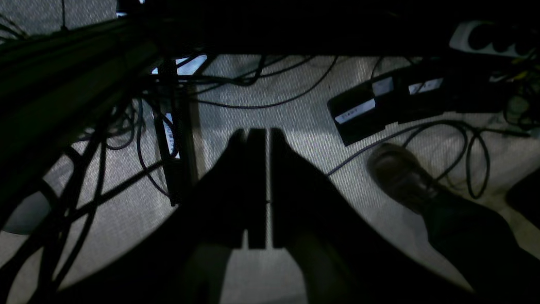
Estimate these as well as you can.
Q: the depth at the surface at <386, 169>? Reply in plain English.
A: Looking through the camera, the surface at <386, 169> is about 46.3 centimeters away.
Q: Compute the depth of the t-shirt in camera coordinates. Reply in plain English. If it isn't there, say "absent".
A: absent
